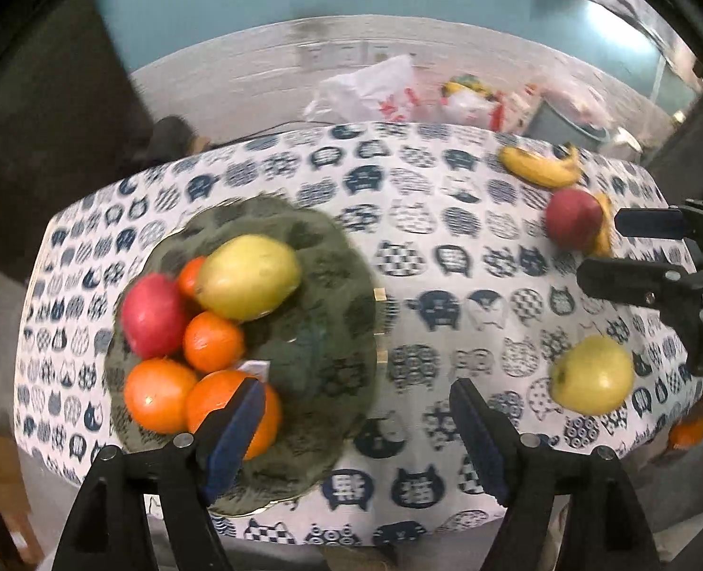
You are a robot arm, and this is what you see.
**I'd like the distance from the camera to the point at (x=210, y=388). Answer in millimetres. Roughly is fine. Tell me briefly.**
About 159 mm.

**Estimate the distance between the camera and the point at (x=147, y=408). Answer in millimetres. Roughly is fine. Tell me briefly.**
Looks like 152 mm.

**Check: the point at (x=255, y=253) nearer than 100 mm to camera? (yes/no)**
no

**I'd like the distance from the camera to the point at (x=584, y=245). Answer in millimetres. Roughly is fine. Tell me briefly.**
Roughly 236 mm.

**How far into the scene is the point at (x=519, y=358), counting from the camera? Answer in millimetres. Roughly is fine. Tell me briefly.**
213 mm from the camera.

